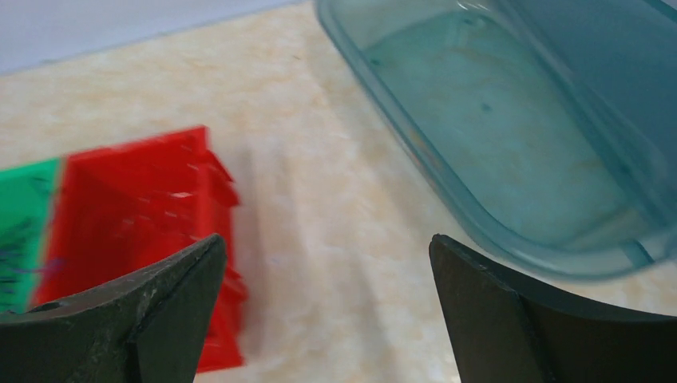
Q1. Estimate the distance from the camera to the surface at (60, 32).
A1. ~46.2 centimeters

Q2. Length of the straight line joining the surface at (77, 77) and the surface at (424, 352)?
A2. ~51.6 centimeters

Q3. How far back from the lens is the surface at (640, 80)?
A3. ~30.3 centimeters

